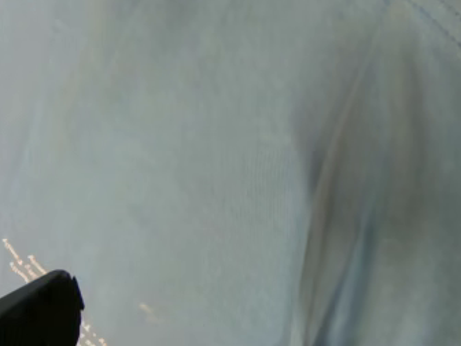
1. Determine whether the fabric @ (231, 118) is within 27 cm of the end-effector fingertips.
Yes.
